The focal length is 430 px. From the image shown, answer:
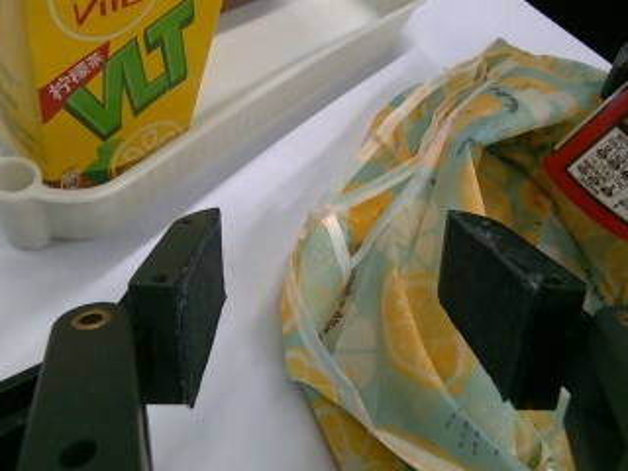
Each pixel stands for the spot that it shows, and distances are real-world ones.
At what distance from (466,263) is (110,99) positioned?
12.1cm

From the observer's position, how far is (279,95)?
217mm

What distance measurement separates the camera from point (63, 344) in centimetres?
6.0

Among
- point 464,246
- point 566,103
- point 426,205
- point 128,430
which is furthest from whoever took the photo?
point 566,103

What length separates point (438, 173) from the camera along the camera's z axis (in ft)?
0.577

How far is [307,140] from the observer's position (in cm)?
24.8

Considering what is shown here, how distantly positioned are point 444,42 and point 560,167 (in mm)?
203

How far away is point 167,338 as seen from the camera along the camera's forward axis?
0.071 meters

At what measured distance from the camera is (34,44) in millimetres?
103

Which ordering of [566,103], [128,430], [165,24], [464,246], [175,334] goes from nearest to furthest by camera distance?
[128,430], [175,334], [464,246], [165,24], [566,103]

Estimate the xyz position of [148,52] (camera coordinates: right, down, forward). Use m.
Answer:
(-0.054, -0.059, 0.134)

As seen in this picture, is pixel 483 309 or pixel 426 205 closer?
pixel 483 309

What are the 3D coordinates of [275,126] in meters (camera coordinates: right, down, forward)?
(-0.022, -0.062, 0.243)

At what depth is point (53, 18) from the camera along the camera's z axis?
102 mm

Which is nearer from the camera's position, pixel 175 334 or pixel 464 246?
pixel 175 334

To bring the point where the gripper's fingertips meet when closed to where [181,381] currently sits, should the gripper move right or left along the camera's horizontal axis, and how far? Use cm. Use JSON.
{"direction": "left", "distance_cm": 2.6}

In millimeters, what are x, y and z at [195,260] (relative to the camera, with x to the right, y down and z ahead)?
(-23, 5, 81)

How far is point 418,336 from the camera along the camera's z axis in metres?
0.141

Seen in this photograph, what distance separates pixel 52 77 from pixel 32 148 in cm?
3.3

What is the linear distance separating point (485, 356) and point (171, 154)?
127mm

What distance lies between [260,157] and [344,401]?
134 mm

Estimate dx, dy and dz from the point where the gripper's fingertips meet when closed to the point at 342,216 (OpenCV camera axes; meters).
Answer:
(0.009, -0.011, 0.089)

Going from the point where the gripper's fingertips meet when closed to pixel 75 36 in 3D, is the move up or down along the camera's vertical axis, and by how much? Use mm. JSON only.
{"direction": "up", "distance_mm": 55}

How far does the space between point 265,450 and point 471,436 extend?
0.247 feet

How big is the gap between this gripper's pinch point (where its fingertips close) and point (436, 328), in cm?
6.0

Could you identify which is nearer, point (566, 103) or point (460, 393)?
point (460, 393)

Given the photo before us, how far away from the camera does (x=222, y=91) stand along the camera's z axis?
0.238 m
